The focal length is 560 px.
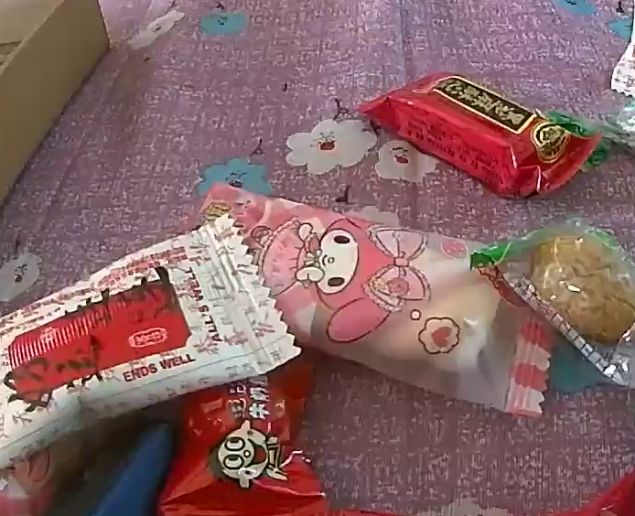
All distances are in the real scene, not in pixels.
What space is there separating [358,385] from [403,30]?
0.446 feet

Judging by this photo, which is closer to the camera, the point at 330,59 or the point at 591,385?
the point at 591,385

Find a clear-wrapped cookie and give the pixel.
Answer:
[577, 289]

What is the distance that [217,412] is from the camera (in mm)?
106

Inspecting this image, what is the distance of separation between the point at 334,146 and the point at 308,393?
0.077m

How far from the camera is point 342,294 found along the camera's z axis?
0.378ft

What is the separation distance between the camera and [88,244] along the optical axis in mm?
159

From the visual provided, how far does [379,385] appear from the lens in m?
0.121

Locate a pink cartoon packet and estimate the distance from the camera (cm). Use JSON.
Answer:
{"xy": [376, 298], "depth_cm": 11.4}

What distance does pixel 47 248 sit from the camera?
0.161 metres

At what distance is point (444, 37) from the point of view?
0.192 m

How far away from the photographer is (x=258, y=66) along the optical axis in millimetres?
197

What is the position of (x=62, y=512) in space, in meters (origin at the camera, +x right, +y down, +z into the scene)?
(-0.044, 0.041, 0.080)

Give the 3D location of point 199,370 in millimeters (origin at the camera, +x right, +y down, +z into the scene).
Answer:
(-23, 22, 106)

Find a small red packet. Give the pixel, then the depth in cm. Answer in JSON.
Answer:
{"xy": [234, 463], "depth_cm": 10.0}

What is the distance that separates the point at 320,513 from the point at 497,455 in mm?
38

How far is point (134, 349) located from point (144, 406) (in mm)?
11

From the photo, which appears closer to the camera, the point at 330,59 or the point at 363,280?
the point at 363,280

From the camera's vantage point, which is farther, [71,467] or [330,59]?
[330,59]

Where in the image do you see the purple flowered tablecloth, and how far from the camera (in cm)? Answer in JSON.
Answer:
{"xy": [285, 42], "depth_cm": 20.4}

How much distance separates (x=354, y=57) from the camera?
19.1 cm
